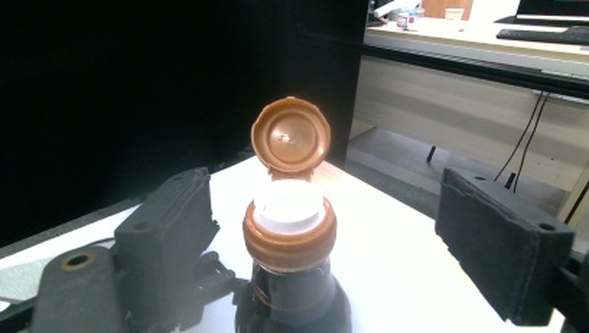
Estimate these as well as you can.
How far away does the surface at column 74, row 32 sit from the point where this was shot? No need to be exact. 100 cm.
Where in the image do you see the white spout, and how far from the camera (in cm)? column 289, row 205, 13 cm
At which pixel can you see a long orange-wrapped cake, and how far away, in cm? I can't answer that: there isn't a long orange-wrapped cake in the photo.
How far is the surface at column 393, row 218 from where the picture was taken? No need to be exact. 48 cm.
